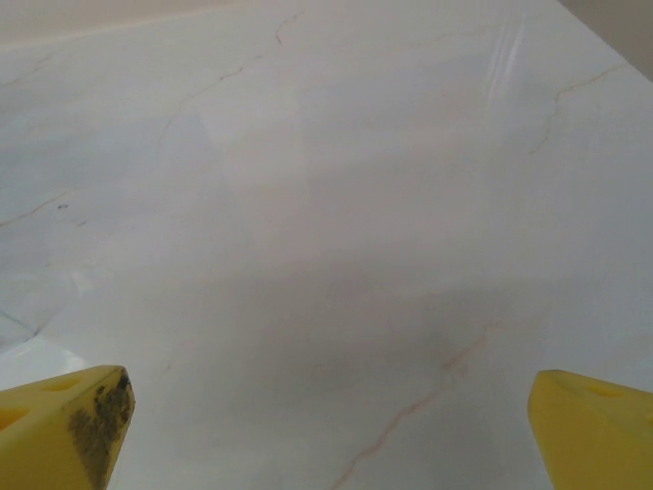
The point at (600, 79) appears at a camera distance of 11.0 in.
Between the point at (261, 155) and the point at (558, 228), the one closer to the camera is the point at (558, 228).
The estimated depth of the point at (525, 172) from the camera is 9.3 in.
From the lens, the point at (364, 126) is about 10.7 in away.
